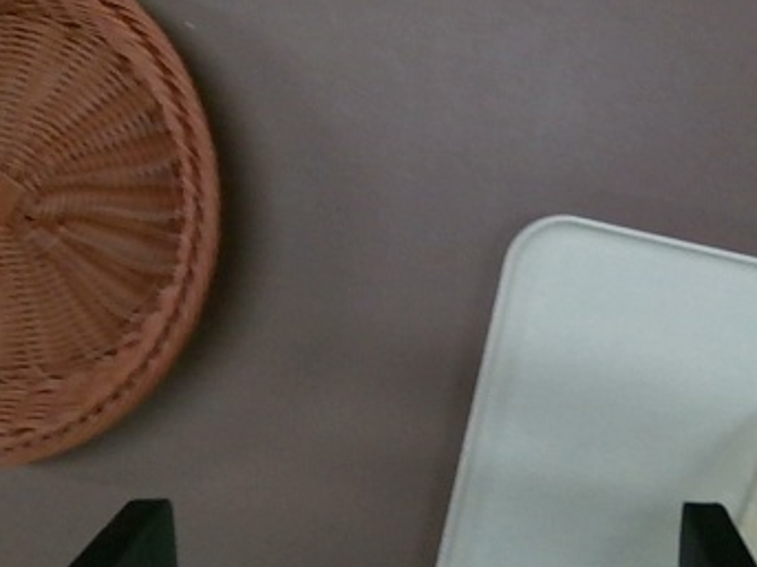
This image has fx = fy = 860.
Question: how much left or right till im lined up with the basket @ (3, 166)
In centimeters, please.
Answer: 27.6 centimetres left.

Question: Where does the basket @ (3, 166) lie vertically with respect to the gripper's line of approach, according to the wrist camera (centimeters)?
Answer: 3.8 centimetres up.

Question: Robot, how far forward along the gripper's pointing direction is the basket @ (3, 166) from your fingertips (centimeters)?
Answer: 34.8 centimetres.

